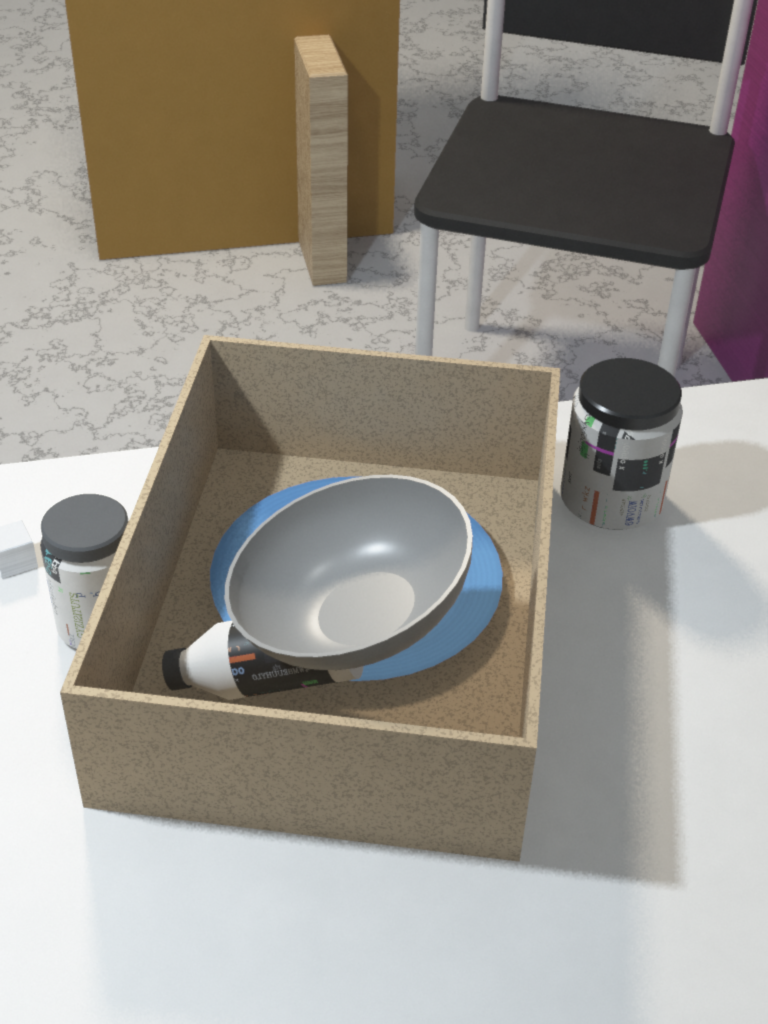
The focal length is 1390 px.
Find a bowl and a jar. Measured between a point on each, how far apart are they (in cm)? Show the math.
Bowl: pixel (351, 572), depth ≈ 99.4 cm
Jar: pixel (621, 443), depth ≈ 110.7 cm
Difference in the image plane ≈ 23.5 cm
Depth difference = 110.7 - 99.4 = 11.3 cm
Distance = √(difference in the image plane² + depth difference²) = √(23.5² + 11.3²) = 26.1 cm
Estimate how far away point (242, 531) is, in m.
1.140
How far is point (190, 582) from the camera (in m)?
1.113
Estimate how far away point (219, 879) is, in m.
0.911
